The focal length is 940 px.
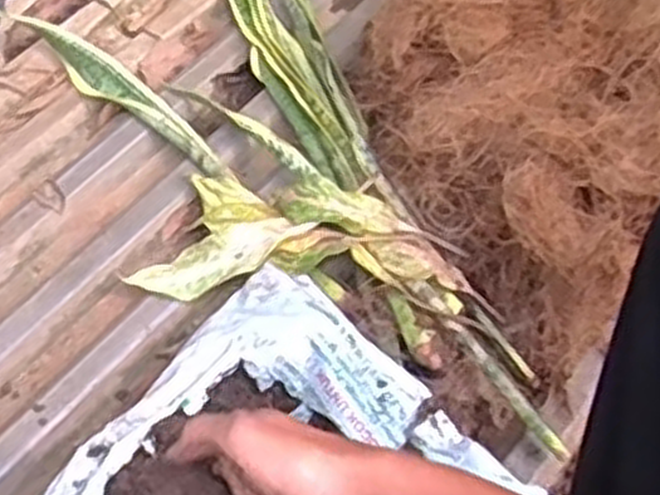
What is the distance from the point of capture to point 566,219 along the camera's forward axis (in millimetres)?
763

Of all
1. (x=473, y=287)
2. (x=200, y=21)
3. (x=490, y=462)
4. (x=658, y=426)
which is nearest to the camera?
(x=658, y=426)

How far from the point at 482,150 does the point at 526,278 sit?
0.111 meters

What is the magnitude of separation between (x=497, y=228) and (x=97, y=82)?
448 millimetres

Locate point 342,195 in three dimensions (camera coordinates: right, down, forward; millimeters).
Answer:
(11, -48, 830)

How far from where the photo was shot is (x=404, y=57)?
32.73 inches

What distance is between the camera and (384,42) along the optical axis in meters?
0.830

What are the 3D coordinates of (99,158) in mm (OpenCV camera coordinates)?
(-227, -89, 920)

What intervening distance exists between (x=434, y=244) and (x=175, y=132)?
0.279m

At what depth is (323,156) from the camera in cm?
88.9

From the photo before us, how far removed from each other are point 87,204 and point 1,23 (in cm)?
25.1

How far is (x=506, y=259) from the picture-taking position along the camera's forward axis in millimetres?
781

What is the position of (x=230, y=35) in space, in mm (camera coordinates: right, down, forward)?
(-107, -230, 994)

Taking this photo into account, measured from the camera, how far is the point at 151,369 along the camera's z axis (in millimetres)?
833

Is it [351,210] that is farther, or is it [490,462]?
[351,210]

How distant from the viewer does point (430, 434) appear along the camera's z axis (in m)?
0.751

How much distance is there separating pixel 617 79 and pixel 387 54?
0.208m

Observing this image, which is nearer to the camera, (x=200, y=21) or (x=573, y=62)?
(x=573, y=62)

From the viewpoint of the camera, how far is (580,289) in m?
0.719

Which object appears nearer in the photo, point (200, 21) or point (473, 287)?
point (473, 287)

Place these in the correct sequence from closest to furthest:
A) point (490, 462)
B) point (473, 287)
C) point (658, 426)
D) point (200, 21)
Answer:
point (658, 426)
point (490, 462)
point (473, 287)
point (200, 21)

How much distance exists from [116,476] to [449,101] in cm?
40.0

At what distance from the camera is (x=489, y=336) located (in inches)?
31.35
